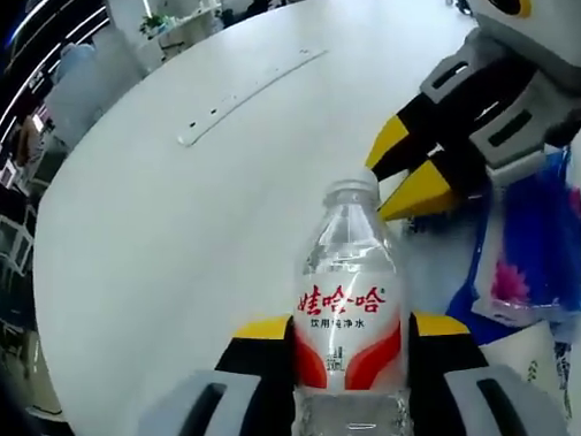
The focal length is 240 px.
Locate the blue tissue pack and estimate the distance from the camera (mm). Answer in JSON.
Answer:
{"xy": [533, 241], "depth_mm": 91}

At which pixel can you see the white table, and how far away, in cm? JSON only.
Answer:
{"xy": [182, 218], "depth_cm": 21.6}

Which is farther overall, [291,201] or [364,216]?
[291,201]

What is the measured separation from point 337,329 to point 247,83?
35.9 centimetres

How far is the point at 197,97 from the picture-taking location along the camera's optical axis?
0.353 m

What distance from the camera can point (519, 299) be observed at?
81mm

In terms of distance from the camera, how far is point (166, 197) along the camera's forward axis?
9.37 inches

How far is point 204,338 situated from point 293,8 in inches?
40.18

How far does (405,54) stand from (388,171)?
0.311m

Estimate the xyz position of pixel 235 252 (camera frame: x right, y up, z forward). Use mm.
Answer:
(-43, -26, 182)

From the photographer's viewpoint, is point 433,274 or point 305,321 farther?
point 433,274

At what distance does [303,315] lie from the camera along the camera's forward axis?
96 mm

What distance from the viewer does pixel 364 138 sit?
212 millimetres

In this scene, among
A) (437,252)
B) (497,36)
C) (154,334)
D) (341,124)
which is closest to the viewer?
(497,36)

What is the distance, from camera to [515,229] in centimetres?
10.1

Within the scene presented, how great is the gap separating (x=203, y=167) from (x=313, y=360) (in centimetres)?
22.0

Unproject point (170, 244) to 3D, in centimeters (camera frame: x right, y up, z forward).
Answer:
(-11.1, -2.4, 20.4)

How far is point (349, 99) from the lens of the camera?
25.2 centimetres

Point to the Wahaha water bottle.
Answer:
(348,320)

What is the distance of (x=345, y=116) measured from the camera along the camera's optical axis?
0.770ft
